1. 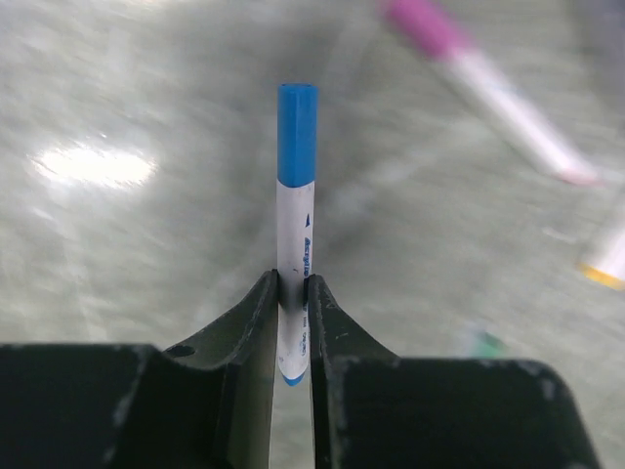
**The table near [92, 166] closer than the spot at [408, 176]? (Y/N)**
Y

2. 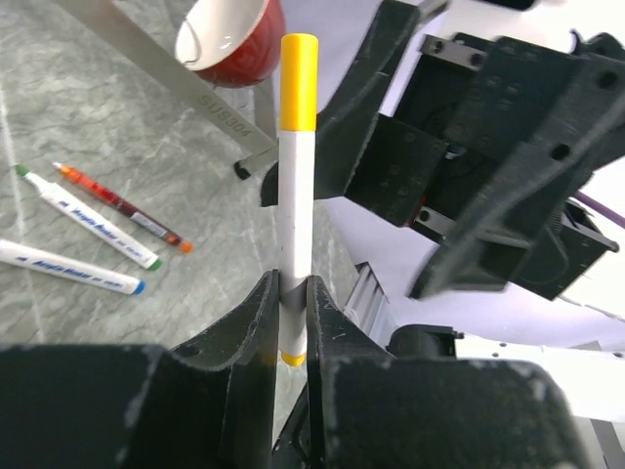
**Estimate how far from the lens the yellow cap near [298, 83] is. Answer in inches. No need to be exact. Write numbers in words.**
five inches

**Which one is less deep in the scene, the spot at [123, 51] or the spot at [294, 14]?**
the spot at [123, 51]

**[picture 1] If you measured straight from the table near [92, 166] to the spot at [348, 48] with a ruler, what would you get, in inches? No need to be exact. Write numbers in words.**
four inches

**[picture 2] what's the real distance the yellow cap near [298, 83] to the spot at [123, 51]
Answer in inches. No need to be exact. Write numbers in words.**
nine inches

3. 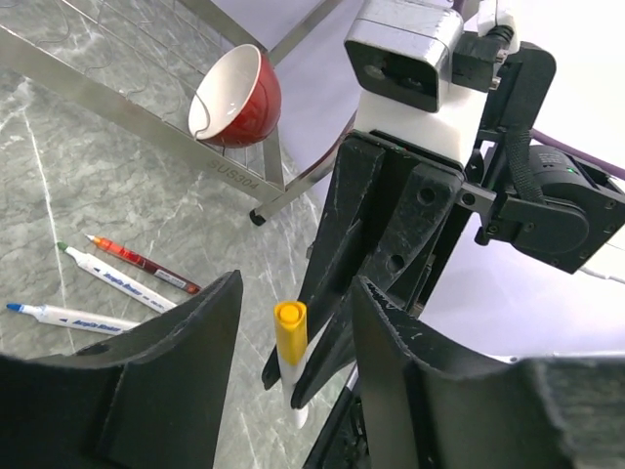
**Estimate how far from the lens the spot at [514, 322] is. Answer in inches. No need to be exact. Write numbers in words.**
twenty-five inches

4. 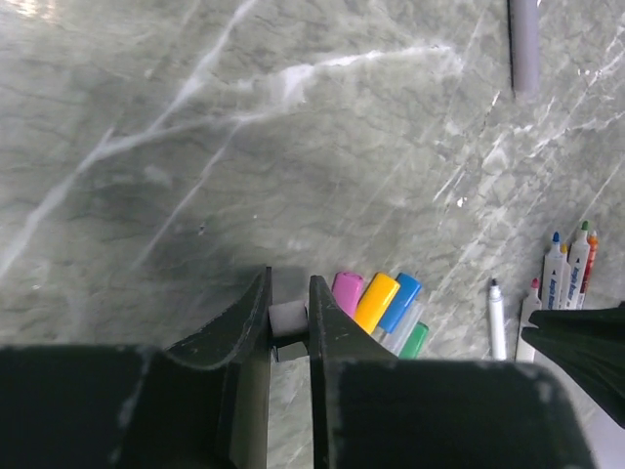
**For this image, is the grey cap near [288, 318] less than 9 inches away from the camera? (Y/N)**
Y

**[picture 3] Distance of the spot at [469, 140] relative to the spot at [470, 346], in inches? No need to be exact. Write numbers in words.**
twenty-four inches

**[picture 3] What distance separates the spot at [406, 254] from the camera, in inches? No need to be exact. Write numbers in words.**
seven inches

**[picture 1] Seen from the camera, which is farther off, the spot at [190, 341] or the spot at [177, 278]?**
the spot at [177, 278]

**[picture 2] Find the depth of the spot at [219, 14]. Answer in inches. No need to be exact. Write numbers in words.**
fifteen inches

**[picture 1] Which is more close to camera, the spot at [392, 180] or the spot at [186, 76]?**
the spot at [186, 76]

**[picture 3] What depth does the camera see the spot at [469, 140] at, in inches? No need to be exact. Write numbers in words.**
seven inches

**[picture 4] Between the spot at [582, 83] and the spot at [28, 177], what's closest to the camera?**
the spot at [28, 177]

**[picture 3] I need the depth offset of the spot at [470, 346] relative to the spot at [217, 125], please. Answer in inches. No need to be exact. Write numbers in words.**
ten inches

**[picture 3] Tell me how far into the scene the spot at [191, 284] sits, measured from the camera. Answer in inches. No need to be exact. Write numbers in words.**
fourteen inches

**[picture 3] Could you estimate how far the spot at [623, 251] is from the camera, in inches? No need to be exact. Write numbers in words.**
nine inches

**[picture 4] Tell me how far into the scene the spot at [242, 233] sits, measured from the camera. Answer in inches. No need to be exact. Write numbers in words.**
six inches

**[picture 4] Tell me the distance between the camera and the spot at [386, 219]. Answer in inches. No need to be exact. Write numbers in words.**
seven inches

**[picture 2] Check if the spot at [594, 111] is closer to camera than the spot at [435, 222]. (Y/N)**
Y

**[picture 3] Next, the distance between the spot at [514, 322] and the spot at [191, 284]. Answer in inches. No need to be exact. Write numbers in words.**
twenty-one inches

